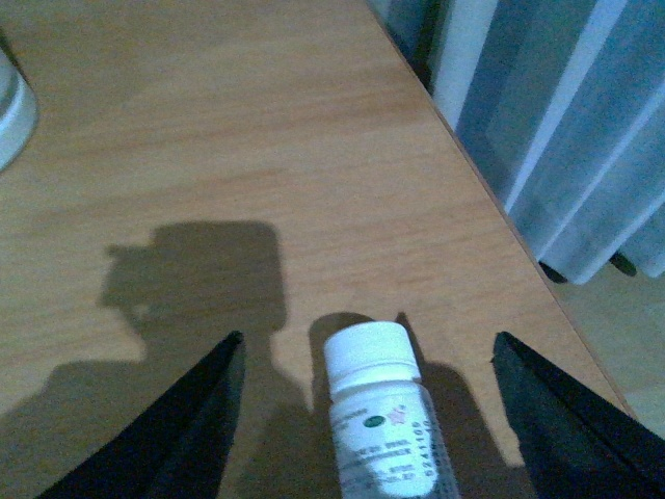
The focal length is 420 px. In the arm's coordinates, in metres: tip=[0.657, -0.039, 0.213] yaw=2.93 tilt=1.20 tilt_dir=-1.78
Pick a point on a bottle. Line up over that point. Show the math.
Bottle: at (379, 417)
Where the gripper would land: (359, 383)
Gap right in the image ≈ 0.005 m
Gap up in the image ≈ -0.009 m
Image right, in the arm's axes = (cos(yaw), sin(yaw)) = (cos(2.93), sin(2.93)) = (-0.978, 0.210)
Image up, in the arm's axes = (-sin(yaw), cos(yaw)) = (-0.210, -0.978)
Move = gap right · image right + gap up · image up = 0.005 · (-0.978, 0.210) + (-0.009) · (-0.210, -0.978) = (-0.003, 0.010) m
New position = tip + move = (0.657, -0.039) + (-0.003, 0.010) = (0.654, -0.029) m
Distance to move = √((-0.003)² + 0.010²) = 0.010 m
Lined up before the move (within 0.02 m)? 0.010 < 0.02, so yes
